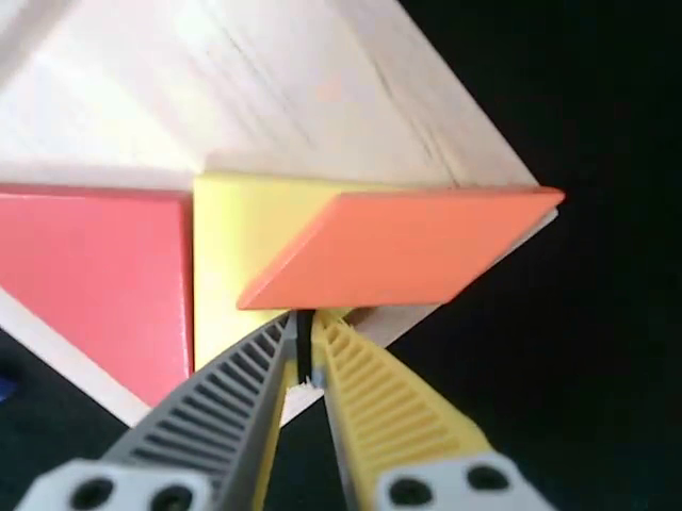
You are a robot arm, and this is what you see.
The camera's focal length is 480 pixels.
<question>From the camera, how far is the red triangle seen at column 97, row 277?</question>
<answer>4.8 in</answer>
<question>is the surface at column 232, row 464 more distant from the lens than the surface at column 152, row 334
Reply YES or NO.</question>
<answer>NO</answer>
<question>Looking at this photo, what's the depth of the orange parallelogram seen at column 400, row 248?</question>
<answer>4.6 in</answer>
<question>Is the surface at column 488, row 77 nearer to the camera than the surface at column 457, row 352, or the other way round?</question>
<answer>the surface at column 488, row 77</answer>
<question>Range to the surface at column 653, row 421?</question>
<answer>5.5 in</answer>
